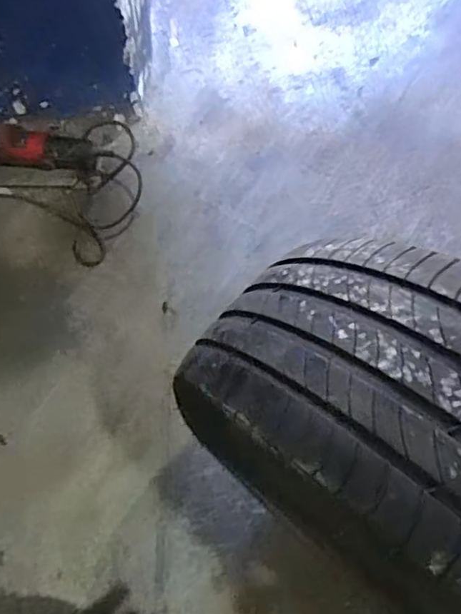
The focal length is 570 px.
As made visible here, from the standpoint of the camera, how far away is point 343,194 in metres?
1.128

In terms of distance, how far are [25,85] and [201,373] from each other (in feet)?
2.586

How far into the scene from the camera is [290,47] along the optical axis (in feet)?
4.110

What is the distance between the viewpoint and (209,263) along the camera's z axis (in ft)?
3.510

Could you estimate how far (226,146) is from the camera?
115.4 centimetres

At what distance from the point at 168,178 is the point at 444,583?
0.920 metres

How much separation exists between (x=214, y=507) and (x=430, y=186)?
0.736 meters

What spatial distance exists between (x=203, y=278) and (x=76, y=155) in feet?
1.097

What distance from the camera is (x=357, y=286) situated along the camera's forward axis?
445 mm

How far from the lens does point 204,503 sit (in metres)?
0.929

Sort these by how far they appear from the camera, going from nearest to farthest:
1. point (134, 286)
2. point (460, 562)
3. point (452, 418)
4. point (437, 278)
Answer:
point (460, 562) < point (452, 418) < point (437, 278) < point (134, 286)

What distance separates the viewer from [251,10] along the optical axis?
128.4 centimetres

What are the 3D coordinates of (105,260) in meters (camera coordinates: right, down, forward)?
(-0.232, -0.087, 1.058)

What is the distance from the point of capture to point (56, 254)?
1.057 meters

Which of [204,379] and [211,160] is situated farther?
[211,160]

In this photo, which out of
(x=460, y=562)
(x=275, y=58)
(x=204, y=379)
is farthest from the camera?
(x=275, y=58)

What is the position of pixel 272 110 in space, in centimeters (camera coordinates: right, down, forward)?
(8.9, -41.7, 119.2)

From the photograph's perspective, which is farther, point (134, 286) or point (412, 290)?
point (134, 286)

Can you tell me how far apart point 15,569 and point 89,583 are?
4.56 inches

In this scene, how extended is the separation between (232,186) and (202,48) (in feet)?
1.178

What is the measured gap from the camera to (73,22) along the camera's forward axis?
35.42 inches

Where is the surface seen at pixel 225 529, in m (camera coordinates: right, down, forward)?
(-0.008, 0.352, 0.920)

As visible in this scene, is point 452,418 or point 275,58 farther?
point 275,58
